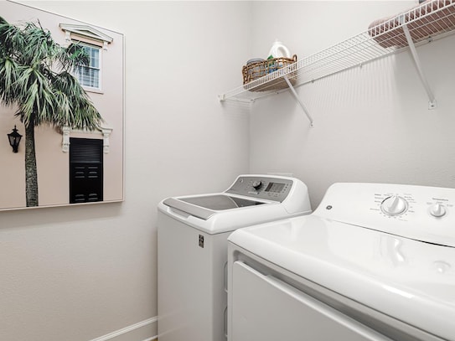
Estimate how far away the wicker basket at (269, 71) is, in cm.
160.1
